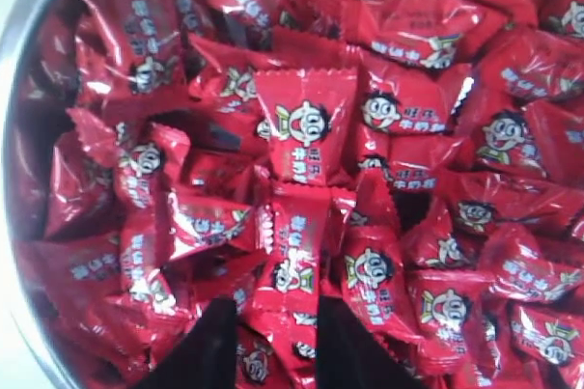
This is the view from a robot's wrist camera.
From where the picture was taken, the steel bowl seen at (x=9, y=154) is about 147 millimeters away.
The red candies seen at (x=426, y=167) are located 72 millimeters from the end effector's fingertips.
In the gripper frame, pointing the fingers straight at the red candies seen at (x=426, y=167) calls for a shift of 48 millimeters right and 30 millimeters up.
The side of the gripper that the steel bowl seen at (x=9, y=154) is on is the left.
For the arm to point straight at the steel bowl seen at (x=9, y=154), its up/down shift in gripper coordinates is 35 millimeters up.
